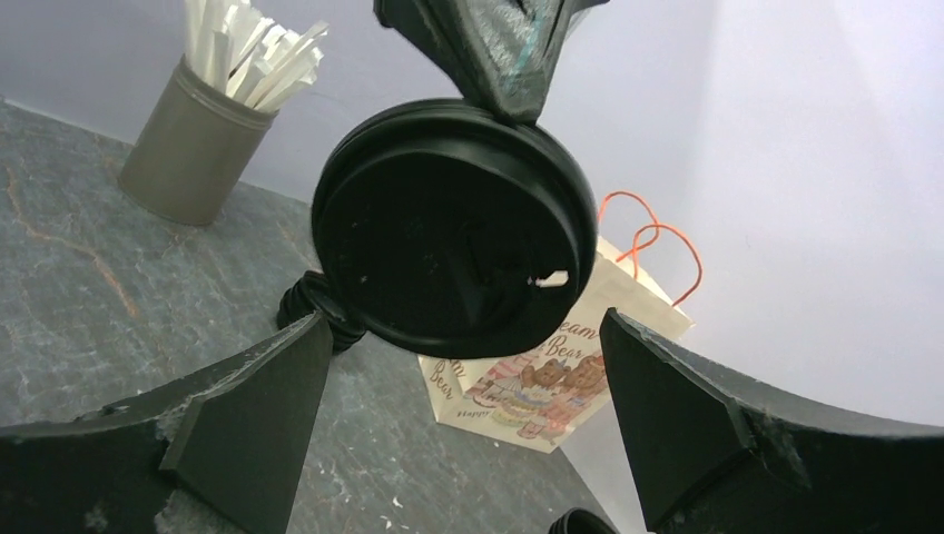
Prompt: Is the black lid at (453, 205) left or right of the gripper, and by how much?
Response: left 0.1in

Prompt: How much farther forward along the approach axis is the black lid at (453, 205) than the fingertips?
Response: 0.3in

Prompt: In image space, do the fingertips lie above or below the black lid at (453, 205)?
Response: below

